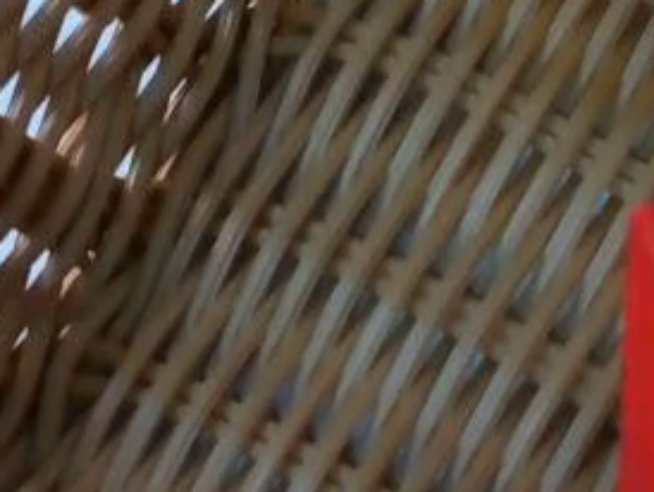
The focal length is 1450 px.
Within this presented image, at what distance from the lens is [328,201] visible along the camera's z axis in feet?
0.58

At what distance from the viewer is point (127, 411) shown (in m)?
0.18

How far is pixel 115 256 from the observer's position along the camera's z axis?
17.8cm

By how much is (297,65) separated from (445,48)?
18mm

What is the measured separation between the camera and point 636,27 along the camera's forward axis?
17.3 centimetres

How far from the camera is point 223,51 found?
0.588 ft

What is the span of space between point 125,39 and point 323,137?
26 mm

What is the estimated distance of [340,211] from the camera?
0.571ft

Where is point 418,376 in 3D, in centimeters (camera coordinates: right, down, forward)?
(1.1, 1.5, 16.8)

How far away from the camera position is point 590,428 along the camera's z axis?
16.0cm

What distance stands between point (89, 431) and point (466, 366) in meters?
0.05

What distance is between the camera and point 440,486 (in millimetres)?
165

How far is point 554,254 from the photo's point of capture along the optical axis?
0.550 feet

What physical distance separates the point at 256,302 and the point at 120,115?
1.07 inches

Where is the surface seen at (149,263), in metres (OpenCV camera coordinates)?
(-0.022, 0.002, 0.179)

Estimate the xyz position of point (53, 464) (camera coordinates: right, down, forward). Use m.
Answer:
(-0.033, 0.026, 0.175)

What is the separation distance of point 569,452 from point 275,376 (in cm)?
3.5

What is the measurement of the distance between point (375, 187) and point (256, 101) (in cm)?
1.9
